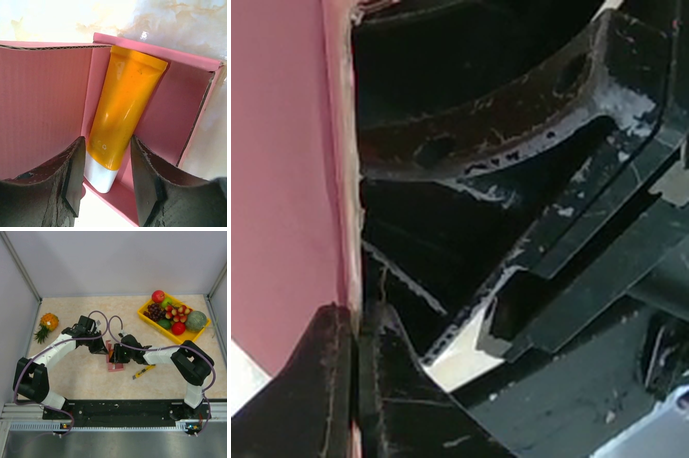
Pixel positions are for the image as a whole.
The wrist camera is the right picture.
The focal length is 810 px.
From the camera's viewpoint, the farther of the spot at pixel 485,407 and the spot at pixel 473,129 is the spot at pixel 485,407.
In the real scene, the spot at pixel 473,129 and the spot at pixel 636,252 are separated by 40 mm, point to point.
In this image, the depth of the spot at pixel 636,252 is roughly 162 mm.
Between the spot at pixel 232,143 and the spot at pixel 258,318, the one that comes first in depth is the spot at pixel 232,143.
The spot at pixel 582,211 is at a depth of 149 mm.
